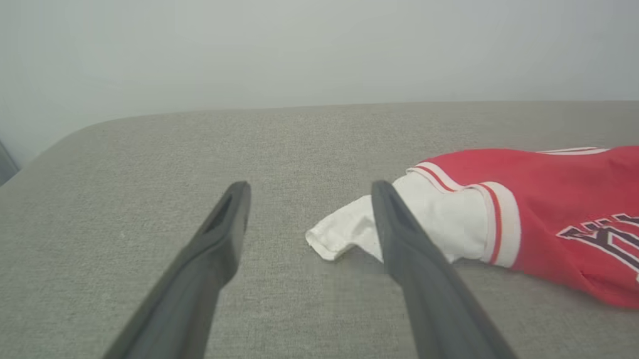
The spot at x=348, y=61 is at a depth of 57.5 centimeters.
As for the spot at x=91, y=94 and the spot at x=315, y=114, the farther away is the spot at x=91, y=94.
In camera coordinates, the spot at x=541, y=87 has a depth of 62.3 centimeters.
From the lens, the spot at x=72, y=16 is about 51.0 centimeters away.
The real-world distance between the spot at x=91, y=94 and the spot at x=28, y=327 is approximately 55.2 centimeters.
